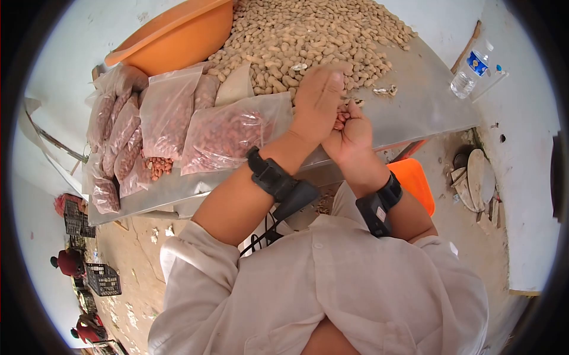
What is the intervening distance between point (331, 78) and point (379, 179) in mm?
155

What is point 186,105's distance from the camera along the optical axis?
1.069ft

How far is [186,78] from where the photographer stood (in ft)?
1.058

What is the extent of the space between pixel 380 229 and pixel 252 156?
0.687 ft

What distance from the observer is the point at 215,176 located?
1.109 ft

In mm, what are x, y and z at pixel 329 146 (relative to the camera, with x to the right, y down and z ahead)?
(63, -47, 268)

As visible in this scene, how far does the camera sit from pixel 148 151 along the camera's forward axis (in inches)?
12.94

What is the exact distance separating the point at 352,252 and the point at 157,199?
1.357 feet

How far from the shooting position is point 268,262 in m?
0.216

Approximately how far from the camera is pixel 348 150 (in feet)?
0.821

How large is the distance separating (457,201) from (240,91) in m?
1.651

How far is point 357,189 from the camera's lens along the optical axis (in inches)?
10.28

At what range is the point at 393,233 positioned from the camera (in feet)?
0.753

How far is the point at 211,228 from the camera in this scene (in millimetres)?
219

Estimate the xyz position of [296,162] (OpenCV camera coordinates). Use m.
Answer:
(0.010, -0.019, 0.236)

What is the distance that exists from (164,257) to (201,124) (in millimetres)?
247

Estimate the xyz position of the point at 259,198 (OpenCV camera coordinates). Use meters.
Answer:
(-0.037, 0.028, 0.234)

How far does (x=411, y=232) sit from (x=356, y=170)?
0.462ft
